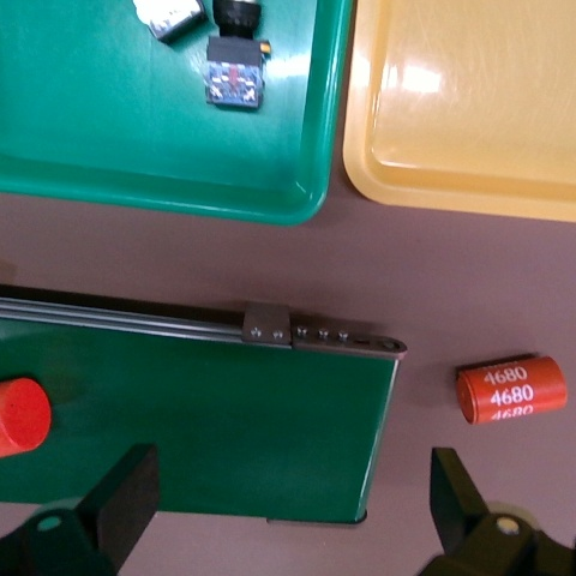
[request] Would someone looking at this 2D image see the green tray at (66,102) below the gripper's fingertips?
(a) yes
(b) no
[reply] b
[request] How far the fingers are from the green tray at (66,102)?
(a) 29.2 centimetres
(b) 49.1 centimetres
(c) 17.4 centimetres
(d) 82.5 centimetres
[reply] a
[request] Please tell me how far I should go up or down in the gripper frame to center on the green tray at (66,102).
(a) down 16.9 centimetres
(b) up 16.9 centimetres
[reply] b
